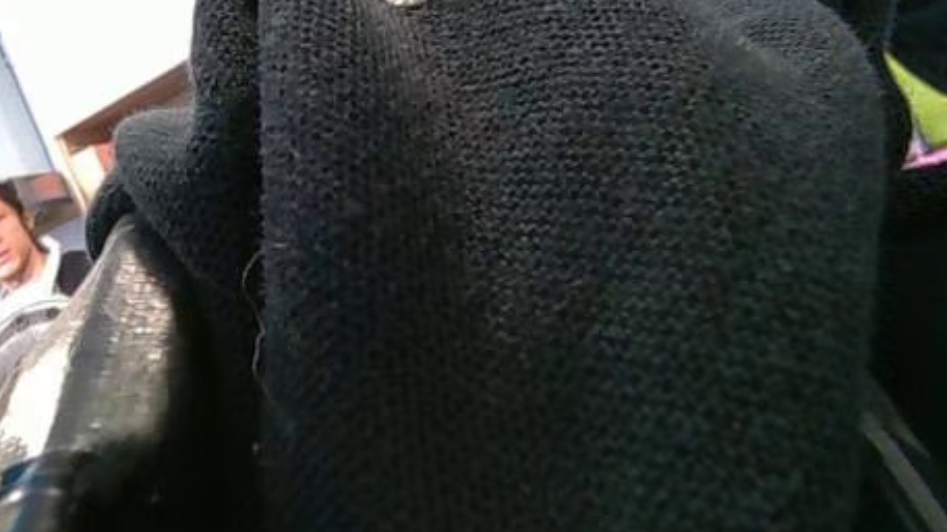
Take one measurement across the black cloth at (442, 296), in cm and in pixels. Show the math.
Actual size ~ 4.9 cm
Endpoints: (201, 304), (873, 284)
Size in pixels = sqrt((873 - 201)**2 + (304 - 284)**2) = 672 px
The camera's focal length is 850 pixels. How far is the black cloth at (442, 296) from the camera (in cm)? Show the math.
Distance from the camera = focal length * actual size / size in pixels = 850 * 4.9 / 672 = 6.2 cm
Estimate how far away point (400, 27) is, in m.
0.07
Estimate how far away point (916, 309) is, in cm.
7.2
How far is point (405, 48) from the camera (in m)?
0.07
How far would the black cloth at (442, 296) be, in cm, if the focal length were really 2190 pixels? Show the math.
Distance from the camera = focal length * actual size / size in pixels = 2190 * 4.9 / 672 = 16.0 cm
